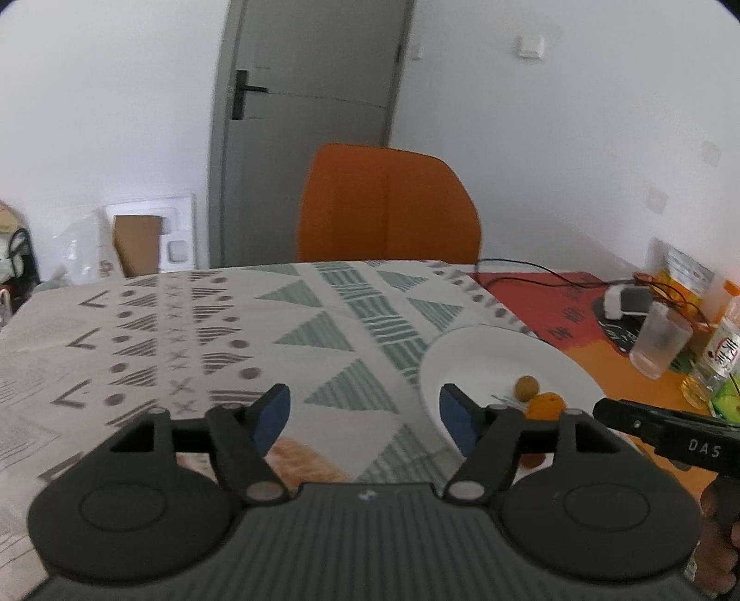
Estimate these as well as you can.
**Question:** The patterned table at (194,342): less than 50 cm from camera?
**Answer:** yes

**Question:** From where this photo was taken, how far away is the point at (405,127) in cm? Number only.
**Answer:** 149.5

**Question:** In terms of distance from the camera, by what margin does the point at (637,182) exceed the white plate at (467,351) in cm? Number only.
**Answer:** 27.5

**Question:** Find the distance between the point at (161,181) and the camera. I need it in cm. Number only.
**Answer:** 128.9

